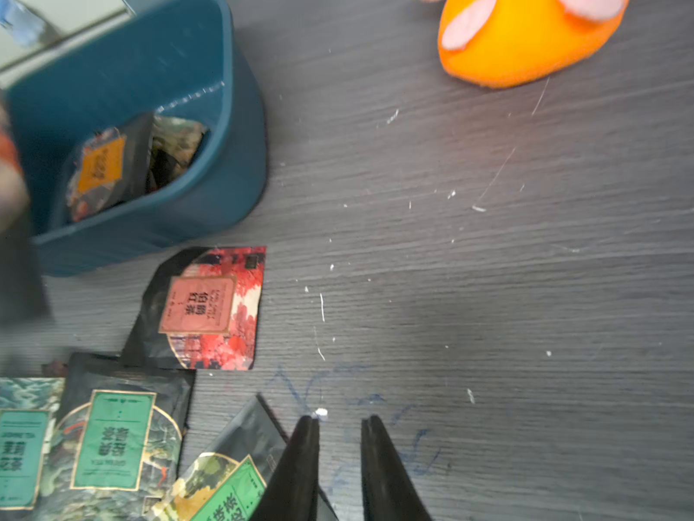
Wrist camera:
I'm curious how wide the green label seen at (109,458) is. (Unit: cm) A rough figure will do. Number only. 3
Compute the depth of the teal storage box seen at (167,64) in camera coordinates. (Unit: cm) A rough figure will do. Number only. 24
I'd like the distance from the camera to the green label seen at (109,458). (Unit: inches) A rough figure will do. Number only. 7
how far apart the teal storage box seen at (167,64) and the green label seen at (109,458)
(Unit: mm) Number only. 271
